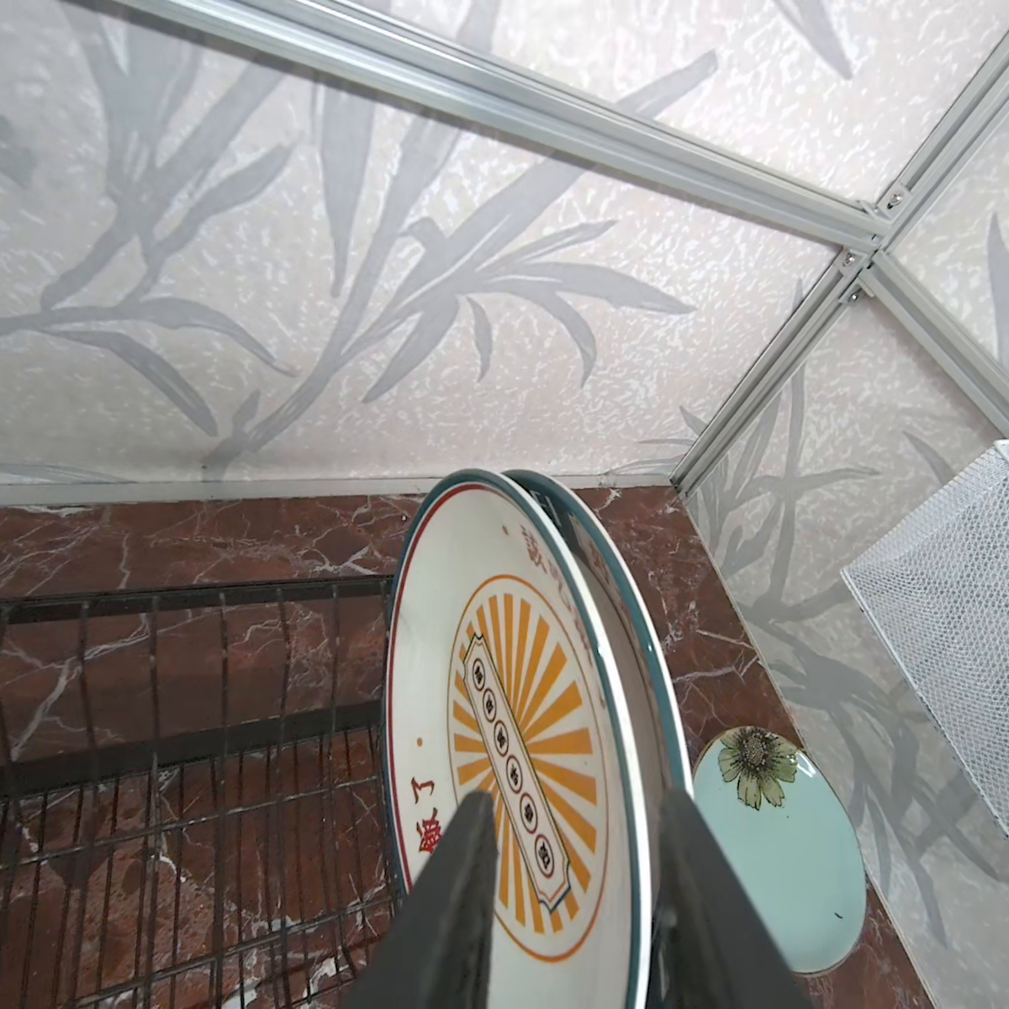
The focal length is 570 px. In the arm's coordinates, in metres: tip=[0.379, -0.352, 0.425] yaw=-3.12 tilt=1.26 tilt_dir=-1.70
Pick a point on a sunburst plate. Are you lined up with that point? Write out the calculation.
Sunburst plate: pixel (517, 698)
Spot straight below the gripper: (309, 1006)
Error right in the image ≈ 0.021 m
Error up in the image ≈ 0.068 m
Image right, in the arm's axes = (cos(yaw), sin(yaw)) = (cos(-3.12), sin(-3.12)) = (-1.000, -0.022)
Image up, in the arm's axes = (-sin(yaw), cos(yaw)) = (0.022, -1.000)
Move = error right × image right + error up × image up = 0.021 × (-1.000, -0.022) + 0.068 × (0.022, -1.000) = (-0.020, -0.068) m
Target = tip + move = (0.379, -0.352) + (-0.020, -0.068) = (0.359, -0.420) m
Length of the move = √((-0.020)² + (-0.068)²) = 0.071 m
Lined up (within 0.02 m)? 0.071 ≥ 0.02, so no
